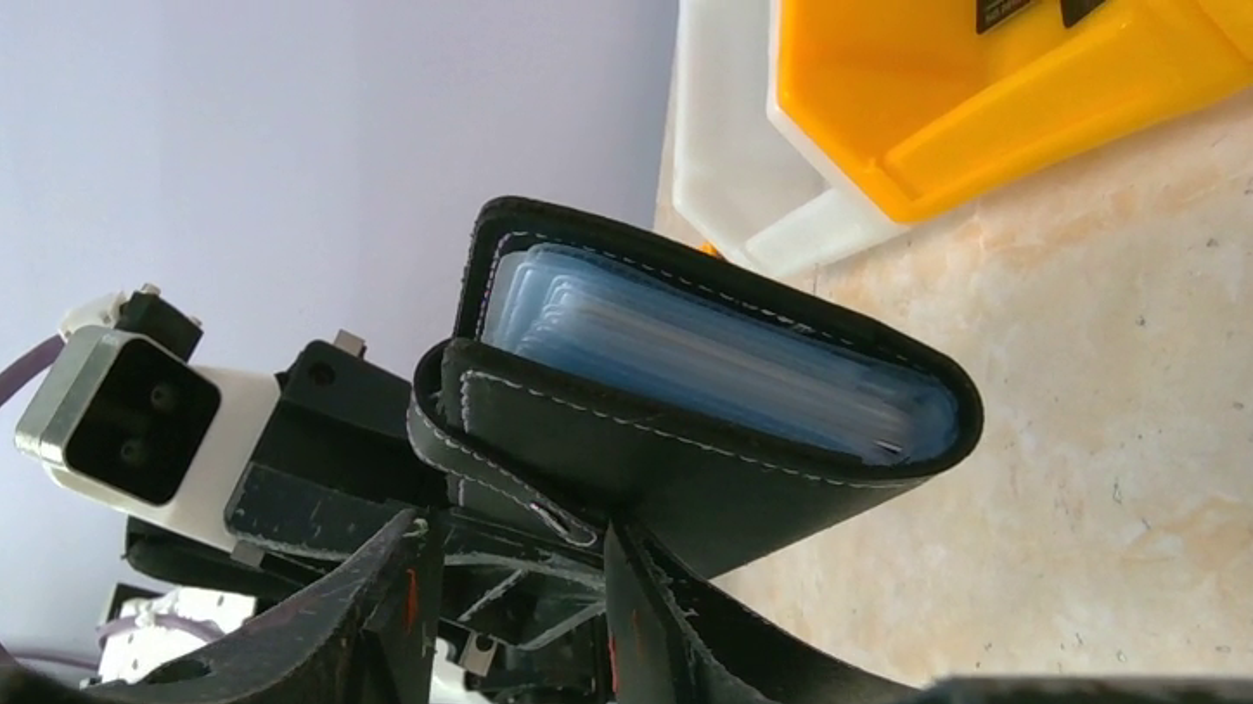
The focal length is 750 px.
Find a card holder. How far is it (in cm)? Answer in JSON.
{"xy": [570, 445], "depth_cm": 11.9}
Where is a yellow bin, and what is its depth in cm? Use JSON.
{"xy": [921, 96], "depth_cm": 26.5}
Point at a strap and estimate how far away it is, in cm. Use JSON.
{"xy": [447, 448], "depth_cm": 13.0}
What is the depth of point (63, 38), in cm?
64.1
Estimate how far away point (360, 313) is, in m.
0.735
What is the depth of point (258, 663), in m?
0.074
